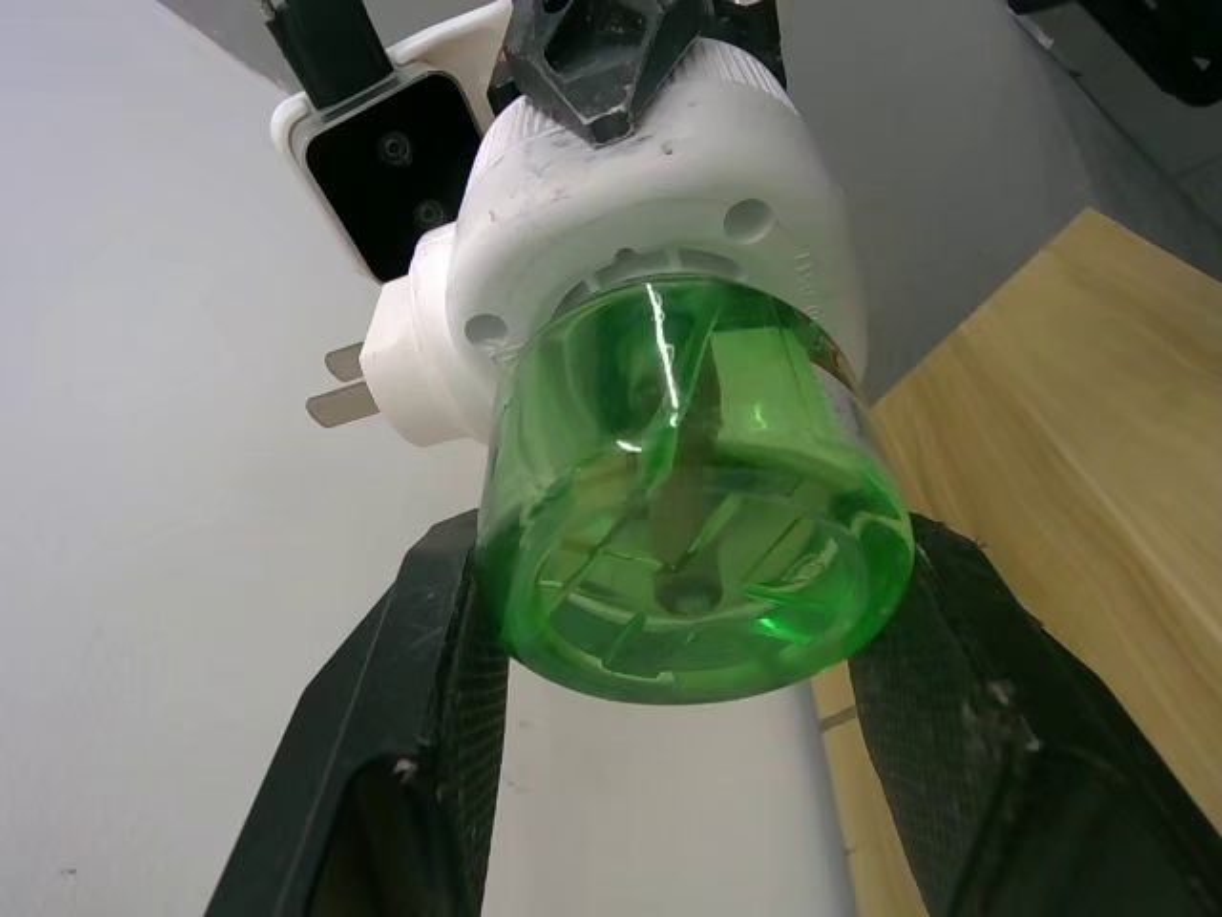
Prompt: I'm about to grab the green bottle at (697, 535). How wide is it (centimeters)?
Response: roughly 4 cm

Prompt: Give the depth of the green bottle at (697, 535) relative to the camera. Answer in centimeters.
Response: roughly 7 cm

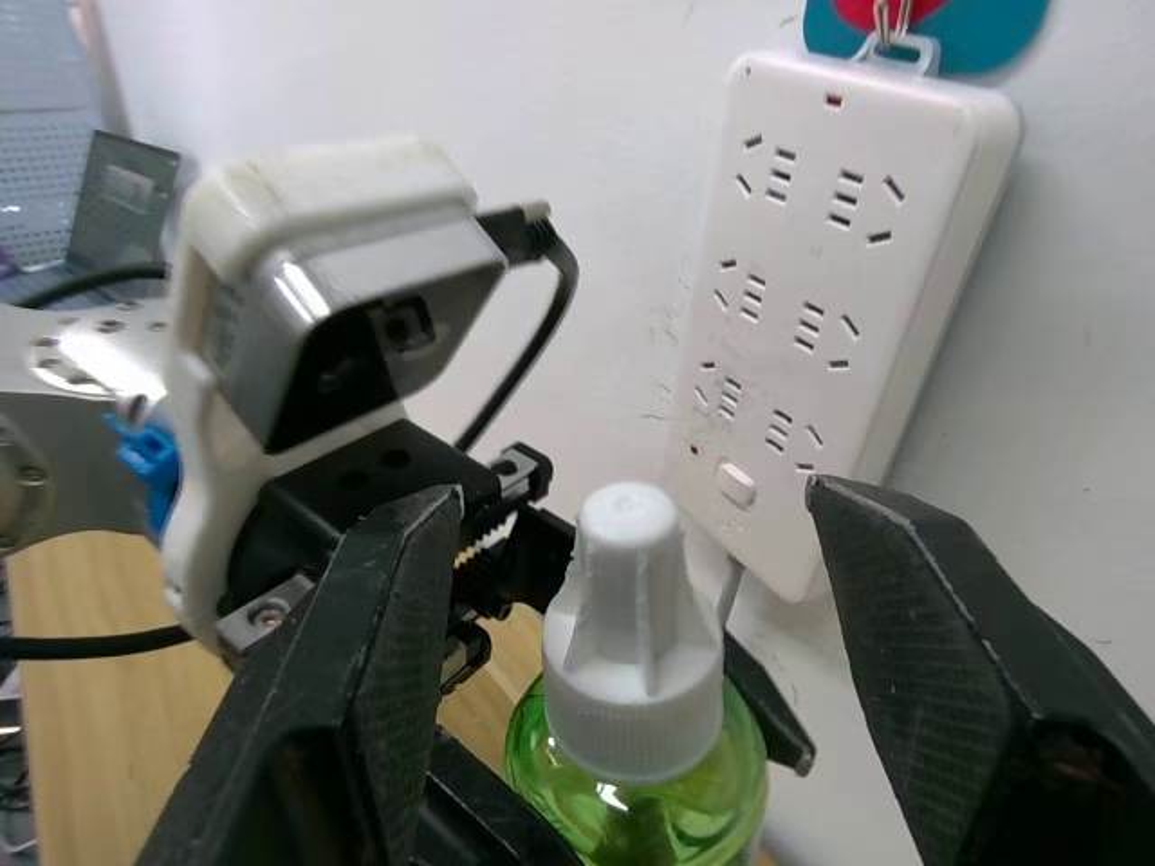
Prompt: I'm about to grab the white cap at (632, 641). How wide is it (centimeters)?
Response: roughly 3 cm

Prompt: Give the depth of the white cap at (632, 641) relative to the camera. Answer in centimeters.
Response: roughly 11 cm

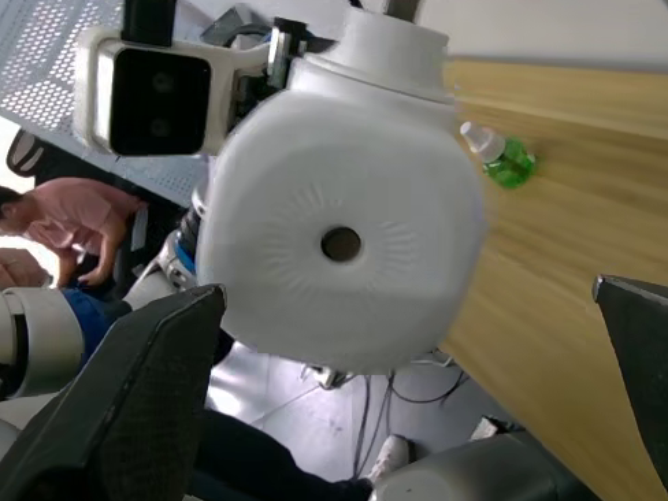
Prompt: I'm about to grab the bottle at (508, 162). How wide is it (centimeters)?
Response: roughly 3 cm

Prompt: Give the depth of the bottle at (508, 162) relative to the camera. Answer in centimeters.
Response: roughly 49 cm

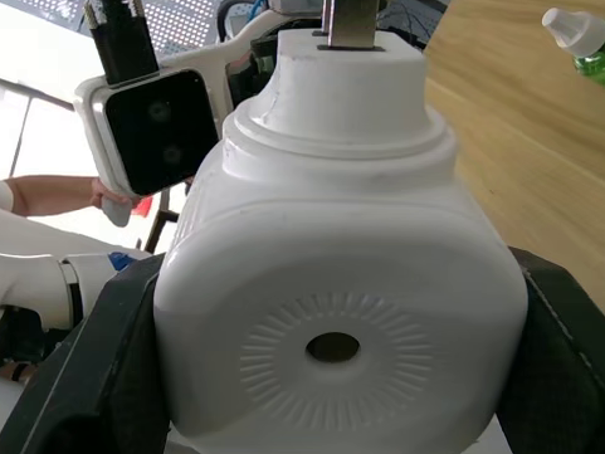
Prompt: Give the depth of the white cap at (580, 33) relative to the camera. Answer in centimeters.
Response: roughly 34 cm

